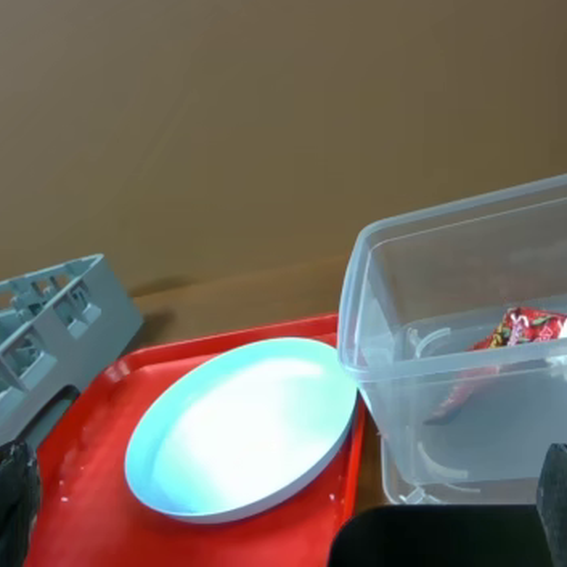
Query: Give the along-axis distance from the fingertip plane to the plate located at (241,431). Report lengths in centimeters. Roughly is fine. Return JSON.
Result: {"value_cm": 24}
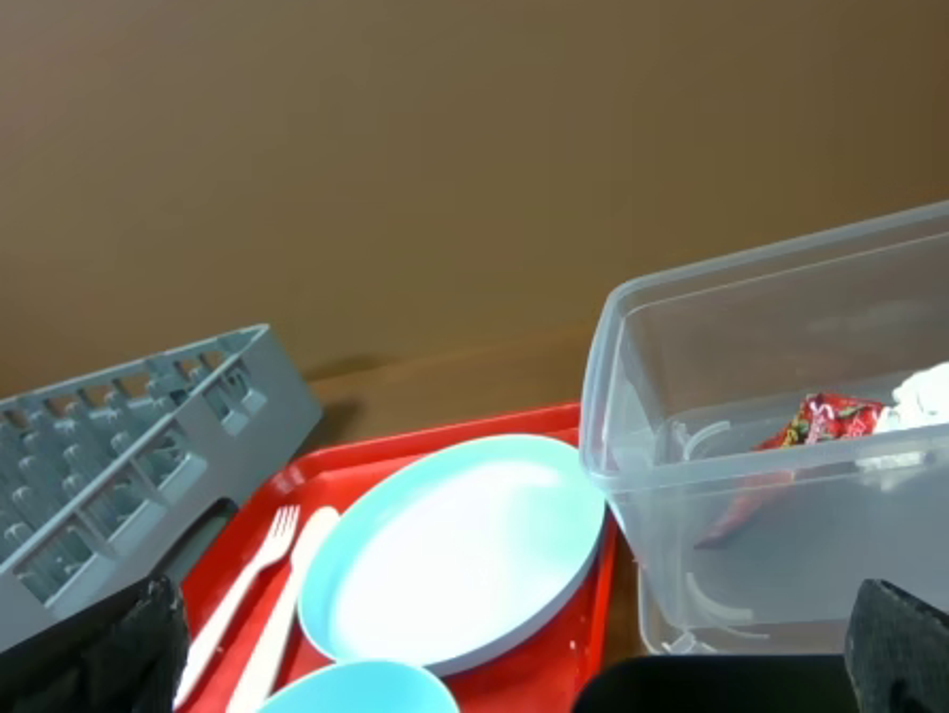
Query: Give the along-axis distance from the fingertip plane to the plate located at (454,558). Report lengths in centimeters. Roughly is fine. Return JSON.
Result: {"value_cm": 24}
